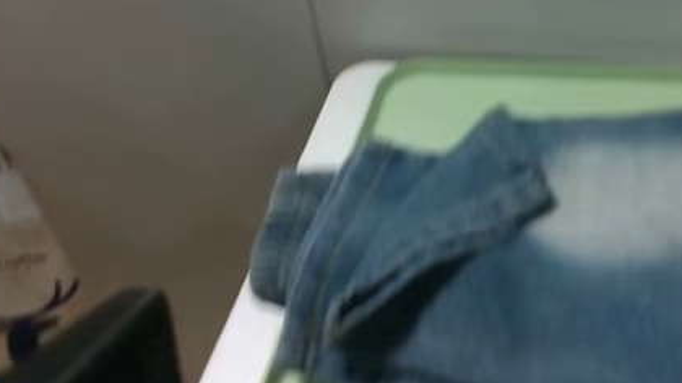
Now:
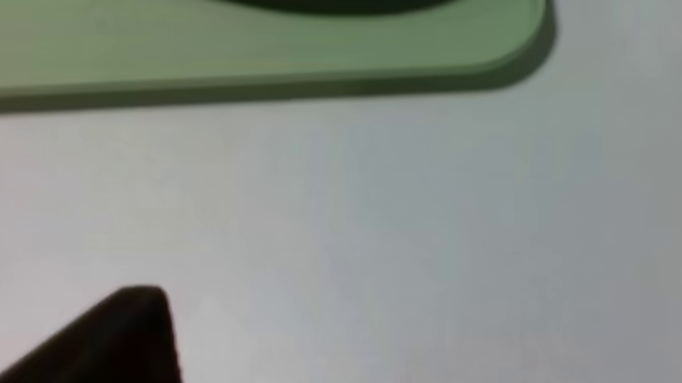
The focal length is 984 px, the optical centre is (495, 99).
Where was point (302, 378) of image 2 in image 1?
out of view
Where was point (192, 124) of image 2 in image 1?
out of view
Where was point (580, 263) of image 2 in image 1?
out of view
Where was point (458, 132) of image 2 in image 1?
out of view
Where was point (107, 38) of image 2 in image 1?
out of view
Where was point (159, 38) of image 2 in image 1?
out of view
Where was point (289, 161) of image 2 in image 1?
out of view
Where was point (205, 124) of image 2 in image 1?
out of view
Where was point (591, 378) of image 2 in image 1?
out of view
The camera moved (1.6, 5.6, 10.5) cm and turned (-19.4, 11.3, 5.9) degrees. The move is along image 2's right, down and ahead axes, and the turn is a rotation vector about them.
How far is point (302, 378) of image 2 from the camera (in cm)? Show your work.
Same point in image 1: out of view, so can't triangulate
Estimated depth ≈ 32.8 cm
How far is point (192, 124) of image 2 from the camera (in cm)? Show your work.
Same point in image 1: out of view, so can't triangulate
Estimated depth ≈ 37.5 cm
